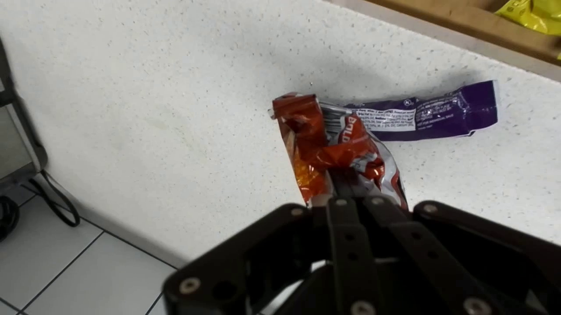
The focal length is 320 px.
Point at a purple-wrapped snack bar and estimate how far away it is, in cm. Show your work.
Location: (410, 119)
Edges: (408, 98), (413, 140)
Span in pixels = √((413 - 408)² + (140 - 98)²) = 42 px
Actual span ≈ 3.6 cm
Depth = focal length · actual span / span in pixels = 320 · 3.6 / 42 = 27.4 cm
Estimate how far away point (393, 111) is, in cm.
27.3
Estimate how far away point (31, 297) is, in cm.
60.7
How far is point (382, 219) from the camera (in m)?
0.12
